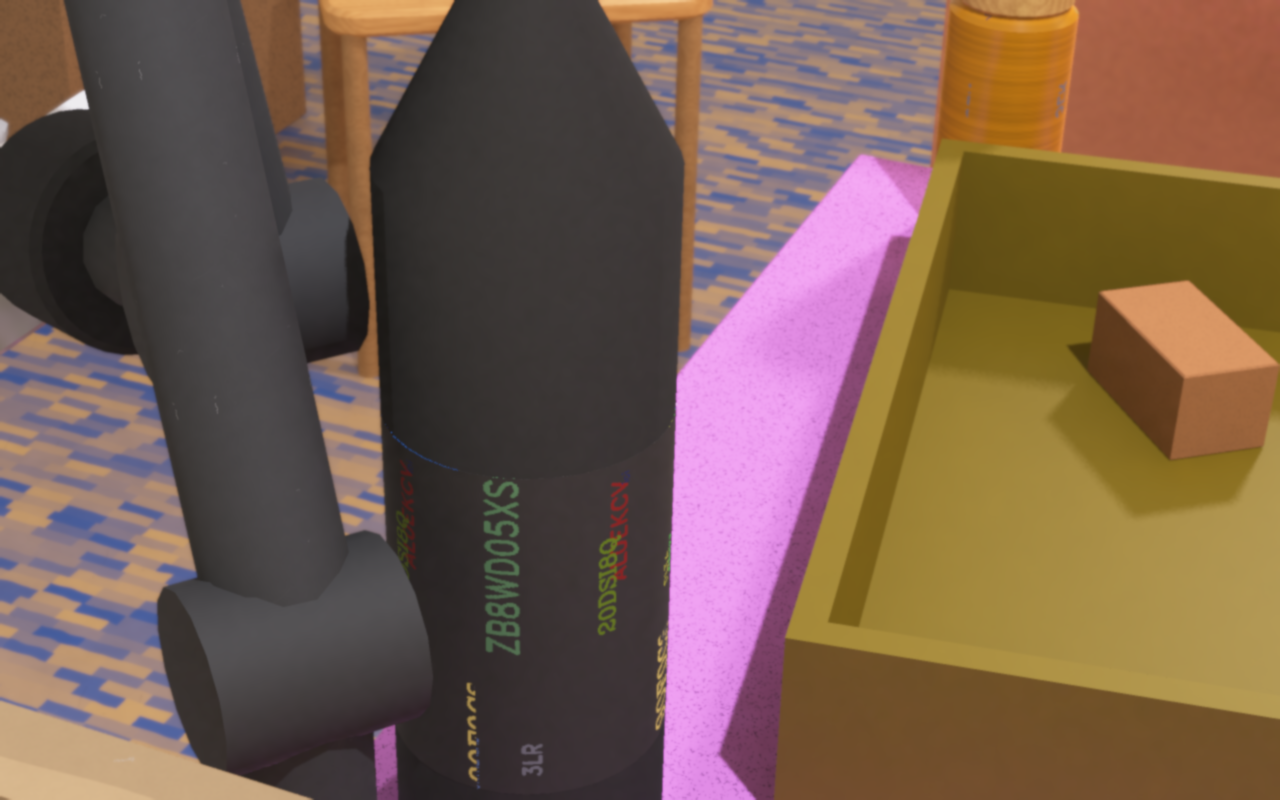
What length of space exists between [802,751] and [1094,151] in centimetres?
73.1

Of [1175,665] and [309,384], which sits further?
[1175,665]

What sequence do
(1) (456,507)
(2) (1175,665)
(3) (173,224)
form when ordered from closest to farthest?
(3) (173,224) → (1) (456,507) → (2) (1175,665)

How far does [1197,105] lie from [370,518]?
1.247m

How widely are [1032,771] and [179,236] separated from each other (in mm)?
316

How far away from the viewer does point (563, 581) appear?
0.629 meters

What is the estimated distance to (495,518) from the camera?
0.616 meters

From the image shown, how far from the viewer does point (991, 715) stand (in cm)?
67.7

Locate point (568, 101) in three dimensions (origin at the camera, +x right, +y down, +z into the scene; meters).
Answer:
(-0.019, -0.078, 0.570)

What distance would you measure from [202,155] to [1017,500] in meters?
0.435

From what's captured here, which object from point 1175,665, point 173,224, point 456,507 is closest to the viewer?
point 173,224

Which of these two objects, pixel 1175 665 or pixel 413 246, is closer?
pixel 413 246

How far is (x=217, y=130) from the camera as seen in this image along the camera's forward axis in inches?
21.91

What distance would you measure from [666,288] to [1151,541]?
33.1 centimetres

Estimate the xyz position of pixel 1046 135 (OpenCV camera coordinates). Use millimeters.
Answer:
(197, -128, 1054)

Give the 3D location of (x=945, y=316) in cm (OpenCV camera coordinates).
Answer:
(14.3, -3.9, 101.7)

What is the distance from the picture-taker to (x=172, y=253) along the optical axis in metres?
0.556

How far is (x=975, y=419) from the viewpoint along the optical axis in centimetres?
93.7

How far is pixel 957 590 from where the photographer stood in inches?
32.61

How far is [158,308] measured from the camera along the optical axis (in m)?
0.561

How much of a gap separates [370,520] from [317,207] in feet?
5.671

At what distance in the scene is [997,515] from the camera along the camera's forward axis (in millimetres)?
873
